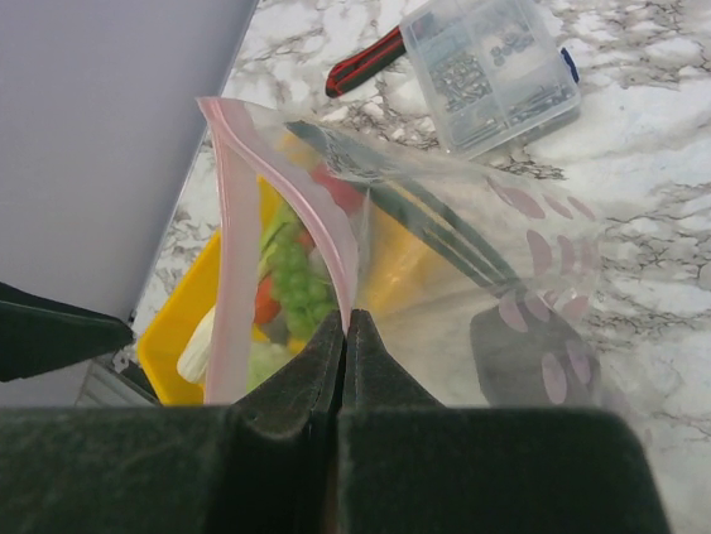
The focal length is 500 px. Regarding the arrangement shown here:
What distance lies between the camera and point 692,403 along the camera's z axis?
373 millimetres

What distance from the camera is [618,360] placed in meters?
0.406

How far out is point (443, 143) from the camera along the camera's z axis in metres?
0.505

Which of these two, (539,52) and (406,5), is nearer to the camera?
(539,52)

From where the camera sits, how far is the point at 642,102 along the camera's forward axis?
440 millimetres

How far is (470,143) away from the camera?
1.631 ft

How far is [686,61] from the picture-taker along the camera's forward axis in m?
0.428

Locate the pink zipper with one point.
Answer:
(235,240)

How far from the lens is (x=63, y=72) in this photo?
2.127ft

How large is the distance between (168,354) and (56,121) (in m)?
0.342

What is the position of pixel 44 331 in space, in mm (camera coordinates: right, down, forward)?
(-134, 28, 216)

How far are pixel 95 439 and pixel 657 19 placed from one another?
1.870ft

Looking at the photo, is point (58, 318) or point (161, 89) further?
point (161, 89)

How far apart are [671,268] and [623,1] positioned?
10.74 inches

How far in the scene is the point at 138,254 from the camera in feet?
2.618

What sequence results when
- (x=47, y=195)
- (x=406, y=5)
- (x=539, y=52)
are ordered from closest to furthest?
(x=539, y=52)
(x=406, y=5)
(x=47, y=195)

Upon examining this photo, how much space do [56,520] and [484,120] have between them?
52.0 cm

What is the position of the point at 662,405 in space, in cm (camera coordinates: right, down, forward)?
(24.2, 11.0, 38.3)
